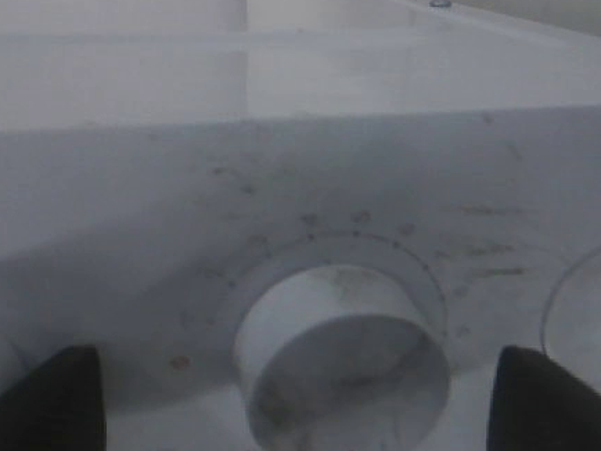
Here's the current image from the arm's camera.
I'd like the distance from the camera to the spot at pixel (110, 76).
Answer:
I'd estimate 5.7 in.
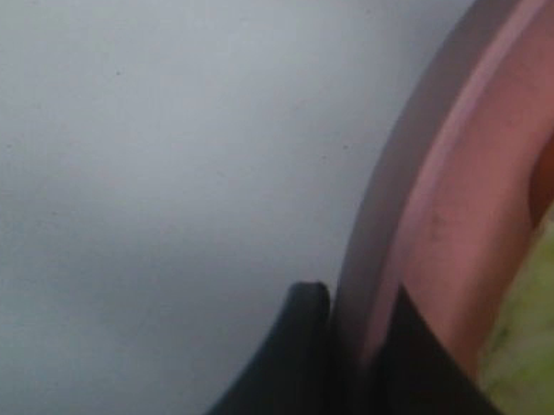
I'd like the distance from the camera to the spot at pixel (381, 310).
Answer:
I'd estimate 3.7 in.
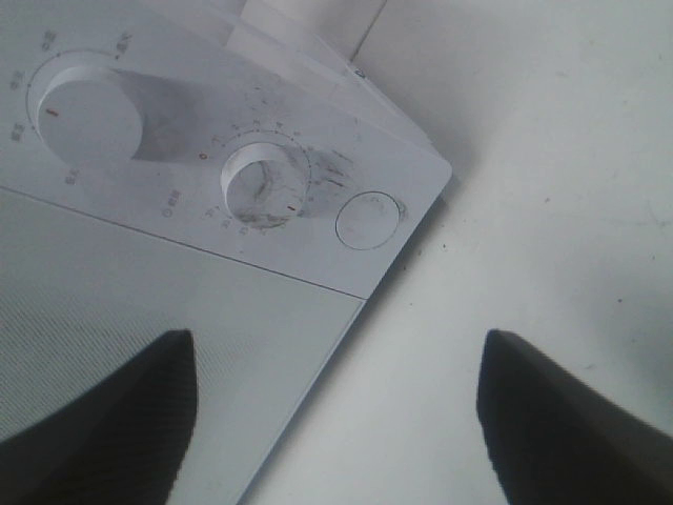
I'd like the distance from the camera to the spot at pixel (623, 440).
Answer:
I'd estimate 3.0 in.
